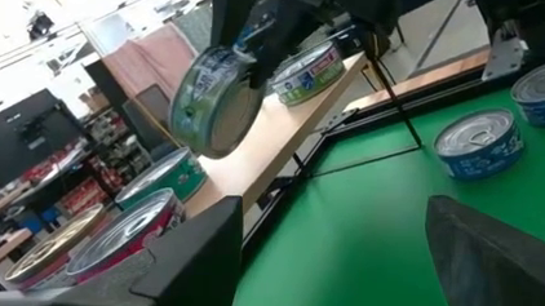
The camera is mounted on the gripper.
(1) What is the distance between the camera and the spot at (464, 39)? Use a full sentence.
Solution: The spot at (464, 39) appears at a camera distance of 2.88 m.
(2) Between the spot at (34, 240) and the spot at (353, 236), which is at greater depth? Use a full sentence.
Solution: Out of the spot at (34, 240) and the spot at (353, 236), the one further from the camera is the spot at (34, 240).
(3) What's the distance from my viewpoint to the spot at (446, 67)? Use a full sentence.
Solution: From the viewpoint of this photo, the spot at (446, 67) is 0.70 m away.
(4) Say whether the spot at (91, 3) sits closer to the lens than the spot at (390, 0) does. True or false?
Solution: False
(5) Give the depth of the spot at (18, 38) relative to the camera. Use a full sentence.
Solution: In this image, the depth of the spot at (18, 38) is roughly 4.28 m.
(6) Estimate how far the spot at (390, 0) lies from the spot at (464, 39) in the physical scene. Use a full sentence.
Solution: The direct distance between the spot at (464, 39) and the spot at (390, 0) works out to 3.02 m.
